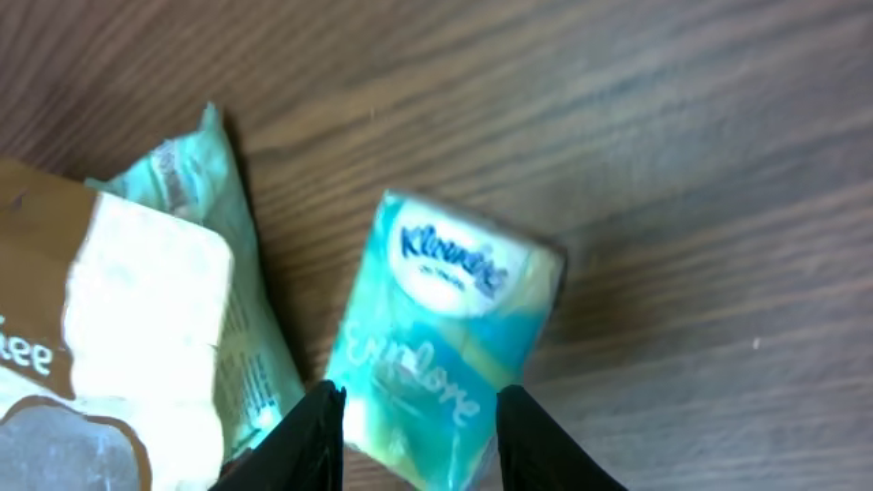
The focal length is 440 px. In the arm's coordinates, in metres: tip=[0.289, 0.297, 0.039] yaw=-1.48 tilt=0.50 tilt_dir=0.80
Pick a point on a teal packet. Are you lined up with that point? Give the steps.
Teal packet: pixel (456, 284)
Spot straight below the gripper: (457, 376)
Gap right in the image ≈ -0.001 m
Gap up in the image ≈ 0.023 m
Image right, in the arm's axes = (cos(yaw), sin(yaw)) = (cos(-1.48), sin(-1.48)) = (0.091, -0.996)
Image up, in the arm's axes = (-sin(yaw), cos(yaw)) = (0.996, 0.091)
Move = gap right × image right + gap up × image up = -0.001 × (0.091, -0.996) + 0.023 × (0.996, 0.091) = (0.023, 0.003) m
New position = tip + move = (0.289, 0.297) + (0.023, 0.003) = (0.312, 0.300) m
Distance to move = √(0.023² + 0.003²) = 0.023 m
Lined up (within 0.02 m)? 0.023 ≥ 0.02, so no
